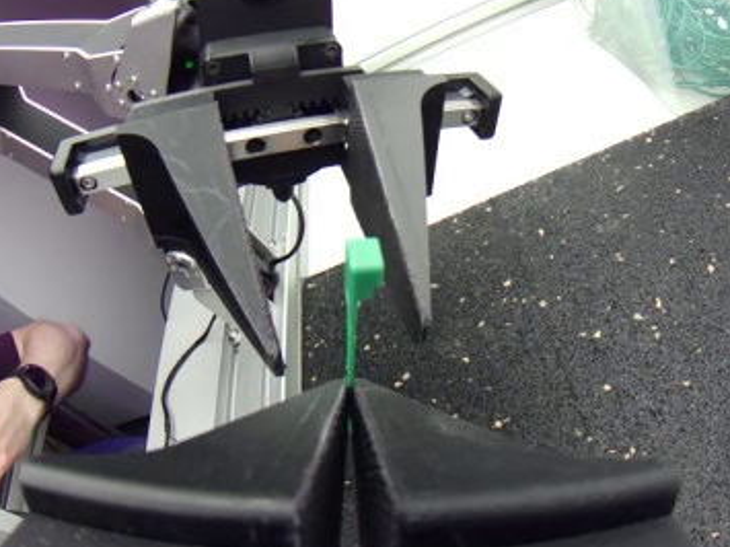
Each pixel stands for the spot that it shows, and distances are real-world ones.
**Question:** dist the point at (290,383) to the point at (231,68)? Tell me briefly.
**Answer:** Around 0.298 m, point to point.

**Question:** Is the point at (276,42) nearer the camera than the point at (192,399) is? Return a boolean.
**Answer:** true

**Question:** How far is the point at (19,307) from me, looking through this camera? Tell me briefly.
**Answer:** 1.126 m, roughly.

